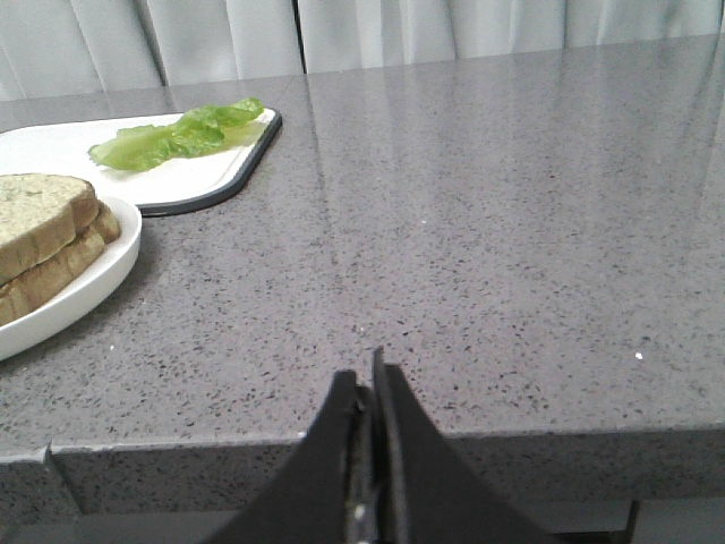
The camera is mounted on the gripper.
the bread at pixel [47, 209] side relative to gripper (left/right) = left
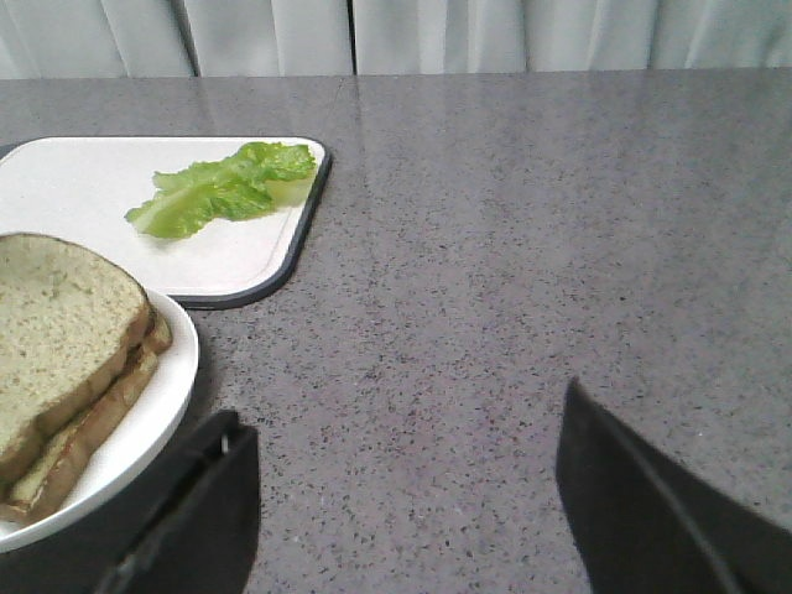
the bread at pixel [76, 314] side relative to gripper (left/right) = left
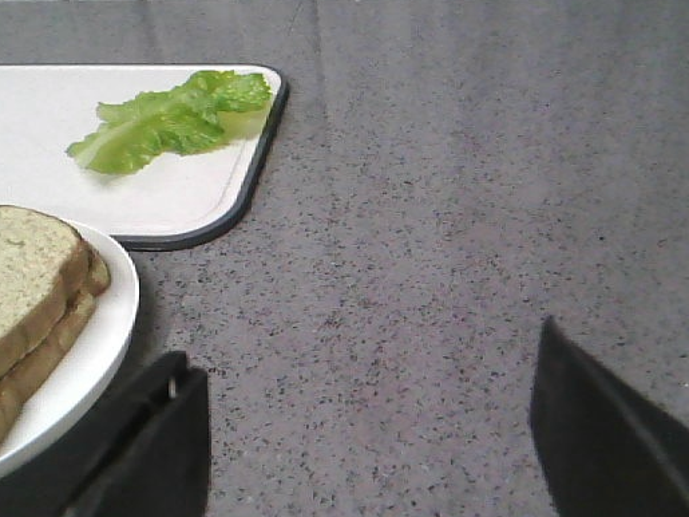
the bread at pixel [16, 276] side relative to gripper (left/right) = left
